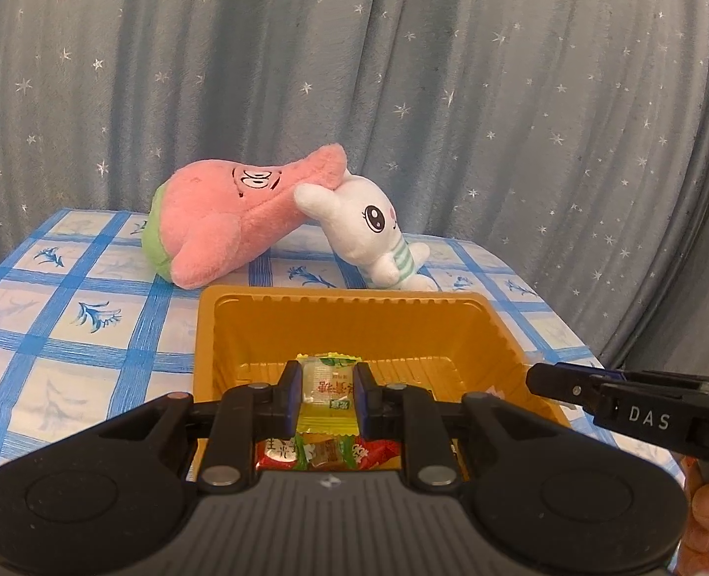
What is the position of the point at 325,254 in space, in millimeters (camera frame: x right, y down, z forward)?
(-41, -47, 517)

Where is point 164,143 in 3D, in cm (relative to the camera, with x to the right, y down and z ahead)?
(-30.4, -23.4, 50.8)

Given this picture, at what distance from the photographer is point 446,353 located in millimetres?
367

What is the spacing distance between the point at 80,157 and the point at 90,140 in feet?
0.129

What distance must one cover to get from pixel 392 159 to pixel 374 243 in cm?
29.7

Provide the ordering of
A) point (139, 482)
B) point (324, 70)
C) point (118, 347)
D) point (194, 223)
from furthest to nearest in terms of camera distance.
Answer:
1. point (324, 70)
2. point (194, 223)
3. point (118, 347)
4. point (139, 482)

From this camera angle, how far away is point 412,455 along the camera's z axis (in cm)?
6.8

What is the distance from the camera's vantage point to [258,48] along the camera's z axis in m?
0.501

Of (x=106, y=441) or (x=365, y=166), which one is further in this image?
(x=365, y=166)

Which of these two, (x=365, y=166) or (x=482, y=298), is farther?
(x=365, y=166)

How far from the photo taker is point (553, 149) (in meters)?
0.659

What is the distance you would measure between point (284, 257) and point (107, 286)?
23.3 cm

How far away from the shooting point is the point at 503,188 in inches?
28.45

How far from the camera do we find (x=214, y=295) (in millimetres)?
268

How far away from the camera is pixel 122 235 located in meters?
0.439

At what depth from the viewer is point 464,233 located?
0.760 metres

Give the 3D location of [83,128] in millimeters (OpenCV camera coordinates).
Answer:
(-431, -256, 433)

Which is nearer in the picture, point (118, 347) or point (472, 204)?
point (118, 347)

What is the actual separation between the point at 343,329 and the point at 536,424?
0.246 metres

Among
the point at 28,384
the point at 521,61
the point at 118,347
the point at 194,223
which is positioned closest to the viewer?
the point at 28,384

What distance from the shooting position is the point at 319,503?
54mm

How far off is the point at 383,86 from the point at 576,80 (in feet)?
1.411

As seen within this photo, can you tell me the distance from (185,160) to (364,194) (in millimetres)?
357
